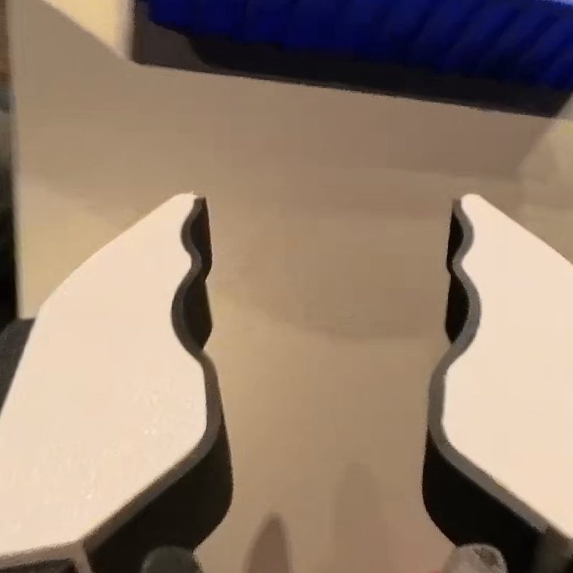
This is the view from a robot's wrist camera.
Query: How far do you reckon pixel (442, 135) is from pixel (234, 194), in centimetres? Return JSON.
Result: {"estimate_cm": 17.8}
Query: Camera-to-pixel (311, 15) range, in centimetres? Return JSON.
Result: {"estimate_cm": 40.3}
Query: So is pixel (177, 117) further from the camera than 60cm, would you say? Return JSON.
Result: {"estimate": false}
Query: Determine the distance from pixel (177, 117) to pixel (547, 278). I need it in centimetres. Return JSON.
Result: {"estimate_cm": 33.7}
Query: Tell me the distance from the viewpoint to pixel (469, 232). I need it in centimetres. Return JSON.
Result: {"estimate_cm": 10.8}
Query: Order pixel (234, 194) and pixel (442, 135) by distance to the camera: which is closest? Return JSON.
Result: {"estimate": "pixel (234, 194)"}
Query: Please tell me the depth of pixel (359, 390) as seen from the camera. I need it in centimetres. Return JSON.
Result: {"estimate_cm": 36.4}
